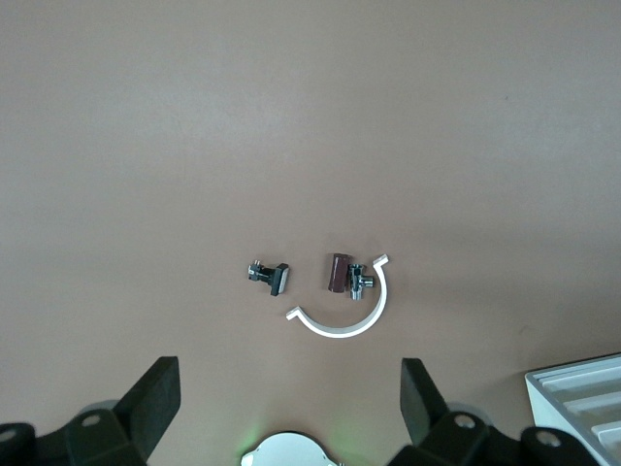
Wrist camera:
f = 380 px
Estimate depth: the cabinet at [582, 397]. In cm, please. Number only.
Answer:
60.9
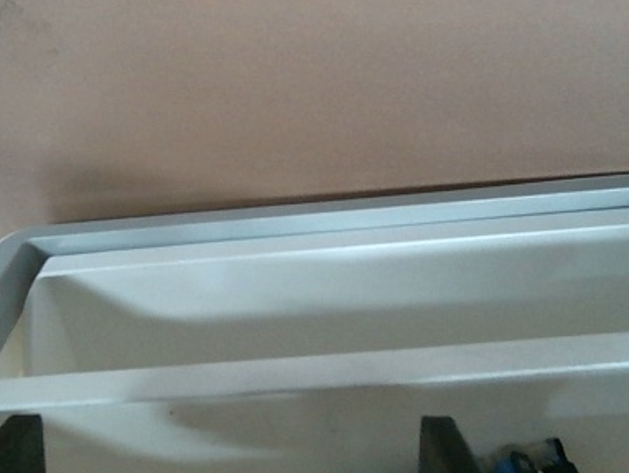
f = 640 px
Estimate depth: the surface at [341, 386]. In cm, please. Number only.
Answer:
17.2
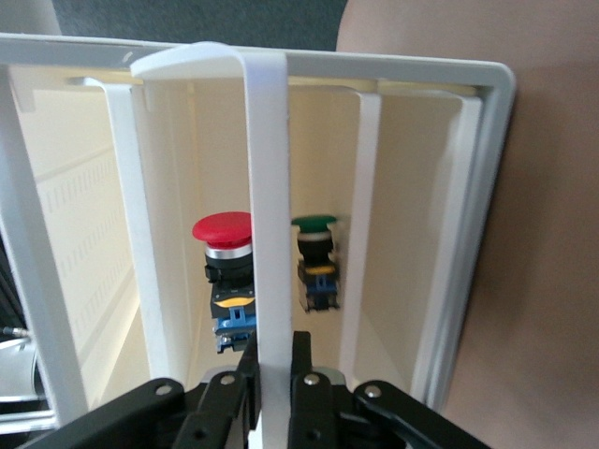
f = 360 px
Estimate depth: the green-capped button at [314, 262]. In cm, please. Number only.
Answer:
30.6
